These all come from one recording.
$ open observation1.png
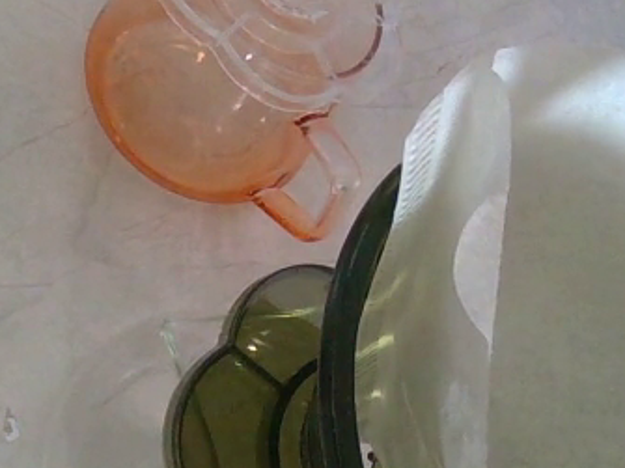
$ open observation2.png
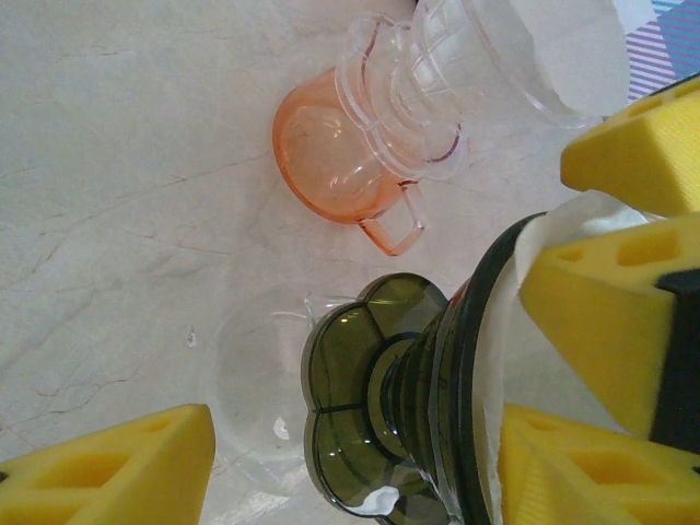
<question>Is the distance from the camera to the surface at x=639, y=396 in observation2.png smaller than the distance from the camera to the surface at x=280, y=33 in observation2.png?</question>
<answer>yep</answer>
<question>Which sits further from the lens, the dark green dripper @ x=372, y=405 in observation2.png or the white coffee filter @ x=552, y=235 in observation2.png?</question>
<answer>the dark green dripper</answer>
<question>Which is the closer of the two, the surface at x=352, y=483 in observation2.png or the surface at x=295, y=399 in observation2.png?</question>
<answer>the surface at x=352, y=483 in observation2.png</answer>
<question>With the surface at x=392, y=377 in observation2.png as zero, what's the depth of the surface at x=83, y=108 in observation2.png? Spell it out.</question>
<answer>eight centimetres</answer>
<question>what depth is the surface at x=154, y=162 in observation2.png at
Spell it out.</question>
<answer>twenty-four centimetres</answer>
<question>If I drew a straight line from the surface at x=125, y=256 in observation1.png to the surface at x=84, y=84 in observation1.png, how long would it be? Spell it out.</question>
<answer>seven centimetres</answer>
